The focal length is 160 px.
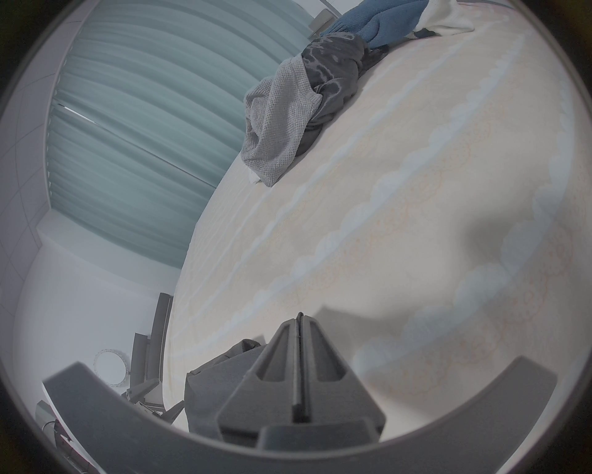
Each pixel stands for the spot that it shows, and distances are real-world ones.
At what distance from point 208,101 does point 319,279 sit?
1522 mm

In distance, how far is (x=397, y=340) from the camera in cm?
6.0

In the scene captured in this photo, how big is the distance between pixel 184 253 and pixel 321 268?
2.471m

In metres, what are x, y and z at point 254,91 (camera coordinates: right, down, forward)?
(-0.063, -0.225, 0.190)

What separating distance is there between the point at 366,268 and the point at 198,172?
167.9cm

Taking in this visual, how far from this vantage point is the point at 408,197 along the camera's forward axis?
82mm

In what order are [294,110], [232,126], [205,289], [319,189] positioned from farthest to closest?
[232,126] → [205,289] → [294,110] → [319,189]

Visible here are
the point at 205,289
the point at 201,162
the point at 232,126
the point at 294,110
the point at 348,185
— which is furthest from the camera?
the point at 201,162

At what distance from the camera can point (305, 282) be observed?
0.389ft

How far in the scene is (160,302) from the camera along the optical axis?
1.717 m

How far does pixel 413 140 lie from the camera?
88 mm

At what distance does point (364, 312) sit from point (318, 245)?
0.198 ft

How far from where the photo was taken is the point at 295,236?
0.148 metres

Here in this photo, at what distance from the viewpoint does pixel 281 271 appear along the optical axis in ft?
0.473

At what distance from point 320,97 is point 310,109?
22 millimetres

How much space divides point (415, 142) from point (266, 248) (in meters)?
0.171

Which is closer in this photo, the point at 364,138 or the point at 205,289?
the point at 364,138

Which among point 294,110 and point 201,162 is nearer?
point 294,110

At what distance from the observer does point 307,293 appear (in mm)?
113

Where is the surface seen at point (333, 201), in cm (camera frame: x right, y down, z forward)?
(3.1, -3.0, 12.9)

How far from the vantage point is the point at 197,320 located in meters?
0.295

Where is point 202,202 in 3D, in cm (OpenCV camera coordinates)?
(-98.8, -37.3, 153.3)

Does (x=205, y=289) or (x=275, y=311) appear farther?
(x=205, y=289)
